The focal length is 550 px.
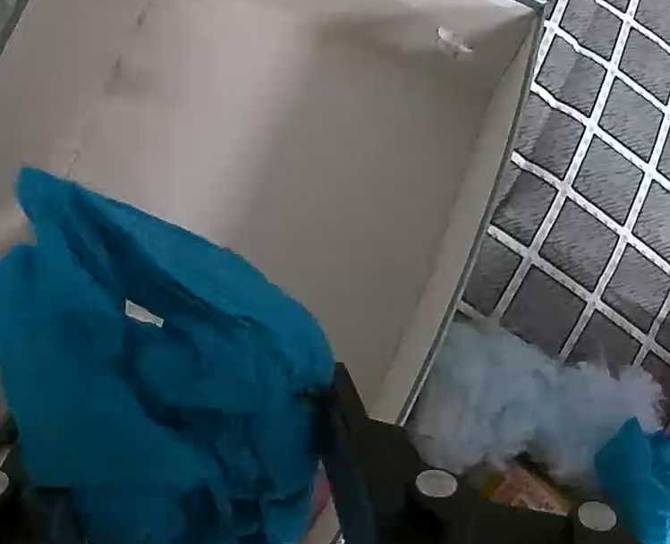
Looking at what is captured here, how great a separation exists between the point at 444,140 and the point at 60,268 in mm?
208

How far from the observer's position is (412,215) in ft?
0.861

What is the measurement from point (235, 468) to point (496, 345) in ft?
0.515

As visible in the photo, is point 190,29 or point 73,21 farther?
point 190,29

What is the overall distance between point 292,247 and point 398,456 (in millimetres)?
178

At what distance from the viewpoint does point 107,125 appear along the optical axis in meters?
0.268

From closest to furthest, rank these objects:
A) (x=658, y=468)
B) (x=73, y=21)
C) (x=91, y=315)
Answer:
(x=91, y=315) < (x=658, y=468) < (x=73, y=21)

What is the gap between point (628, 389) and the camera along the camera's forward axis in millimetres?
226

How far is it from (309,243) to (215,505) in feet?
0.567

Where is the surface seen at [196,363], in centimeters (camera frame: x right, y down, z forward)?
(-2.6, 1.8, 10.3)

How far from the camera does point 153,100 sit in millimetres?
268

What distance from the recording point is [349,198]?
0.865ft

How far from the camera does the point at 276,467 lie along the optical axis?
4.20 inches

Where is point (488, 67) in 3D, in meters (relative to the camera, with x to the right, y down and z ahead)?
(0.073, -0.090, 0.233)

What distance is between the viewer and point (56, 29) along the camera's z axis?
20.7 cm

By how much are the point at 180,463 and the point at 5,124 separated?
0.603 feet

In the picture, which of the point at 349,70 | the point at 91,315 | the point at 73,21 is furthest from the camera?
the point at 349,70

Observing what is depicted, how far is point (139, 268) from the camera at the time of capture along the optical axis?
10.1cm

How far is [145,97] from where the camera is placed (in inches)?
10.56

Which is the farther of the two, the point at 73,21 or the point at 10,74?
the point at 73,21

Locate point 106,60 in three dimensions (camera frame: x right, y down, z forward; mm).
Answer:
(-118, -112, 257)

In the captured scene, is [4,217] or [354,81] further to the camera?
[354,81]

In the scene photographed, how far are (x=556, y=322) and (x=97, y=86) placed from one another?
26.6 centimetres
